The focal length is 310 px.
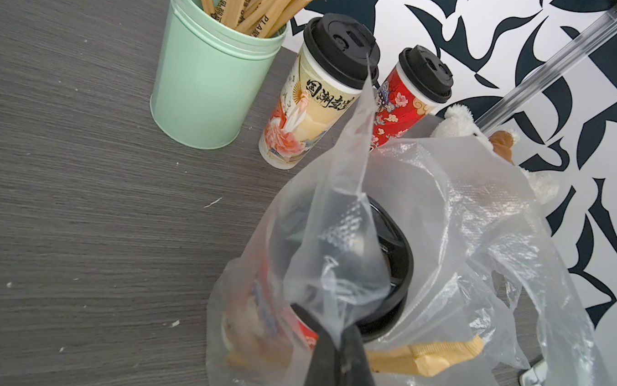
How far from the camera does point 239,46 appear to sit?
0.26 metres

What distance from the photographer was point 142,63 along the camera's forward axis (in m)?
0.38

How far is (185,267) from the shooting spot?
30.0 cm

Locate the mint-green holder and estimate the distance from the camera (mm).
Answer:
(209, 80), 288 mm

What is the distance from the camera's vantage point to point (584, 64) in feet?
2.14

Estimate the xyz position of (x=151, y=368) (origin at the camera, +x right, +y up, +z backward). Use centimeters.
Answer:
(-11.9, -12.5, -25.4)

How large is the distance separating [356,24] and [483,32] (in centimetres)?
48.0

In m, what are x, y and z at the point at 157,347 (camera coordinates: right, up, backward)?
(-0.118, -0.114, -0.261)

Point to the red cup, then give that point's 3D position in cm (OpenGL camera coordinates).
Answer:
(402, 99), at (12.5, 11.5, -38.7)

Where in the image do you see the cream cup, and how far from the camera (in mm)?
(316, 99), 306 mm

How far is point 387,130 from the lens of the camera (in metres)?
0.43

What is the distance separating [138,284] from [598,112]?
2.938ft

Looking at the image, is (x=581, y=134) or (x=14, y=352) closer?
(x=14, y=352)

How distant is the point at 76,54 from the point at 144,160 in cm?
13.8

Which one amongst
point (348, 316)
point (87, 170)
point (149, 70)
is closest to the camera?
point (348, 316)

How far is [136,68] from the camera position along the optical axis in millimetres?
376

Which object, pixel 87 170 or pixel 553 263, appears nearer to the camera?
pixel 553 263

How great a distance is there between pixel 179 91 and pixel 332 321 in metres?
0.28

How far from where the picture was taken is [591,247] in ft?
2.02

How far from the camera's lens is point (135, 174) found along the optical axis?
31.7 cm
